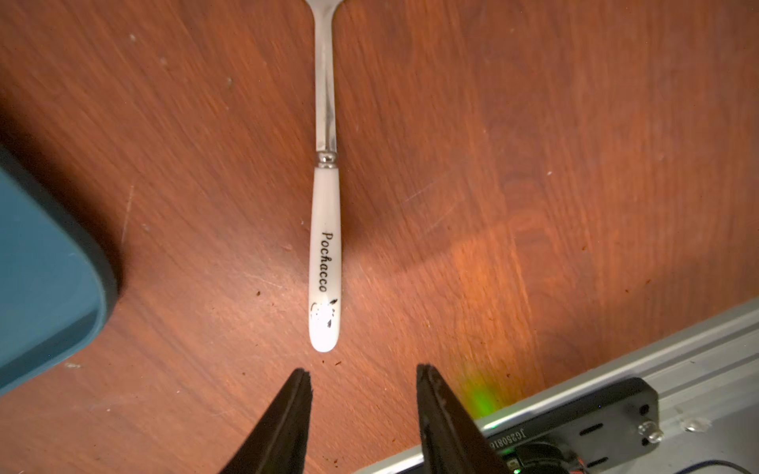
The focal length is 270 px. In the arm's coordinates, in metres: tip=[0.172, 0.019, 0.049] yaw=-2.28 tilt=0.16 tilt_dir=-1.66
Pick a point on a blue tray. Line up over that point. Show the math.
Blue tray: at (59, 292)
Spot straight below the gripper: (361, 313)
Error right in the image ≈ -0.124 m
Error up in the image ≈ 0.022 m
Image right, in the arm's axes = (cos(yaw), sin(yaw)) = (cos(-2.28), sin(-2.28)) = (-0.651, -0.759)
Image up, in the arm's axes = (-sin(yaw), cos(yaw)) = (0.759, -0.651)
Move = error right * image right + error up * image up = -0.124 * (-0.651, -0.759) + 0.022 * (0.759, -0.651) = (0.097, 0.080) m
Target = tip + move = (0.172, 0.019) + (0.097, 0.080) = (0.269, 0.099) m
Length of the move = sqrt(0.097^2 + 0.080^2) = 0.126 m
Lined up already (within 0.02 m)? 0.126 >= 0.02, so no
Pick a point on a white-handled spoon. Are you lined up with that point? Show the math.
White-handled spoon: at (325, 259)
Spot straight below the gripper: (361, 313)
Error right in the image ≈ -0.015 m
Error up in the image ≈ 0.034 m
Image right, in the arm's axes = (cos(yaw), sin(yaw)) = (cos(-2.28), sin(-2.28)) = (-0.651, -0.759)
Image up, in the arm's axes = (-sin(yaw), cos(yaw)) = (0.759, -0.651)
Move = error right * image right + error up * image up = -0.015 * (-0.651, -0.759) + 0.034 * (0.759, -0.651) = (0.036, -0.011) m
Target = tip + move = (0.172, 0.019) + (0.036, -0.011) = (0.208, 0.008) m
Length of the move = sqrt(0.036^2 + (-0.011)^2) = 0.038 m
Lined up (within 0.02 m)? 0.038 >= 0.02, so no
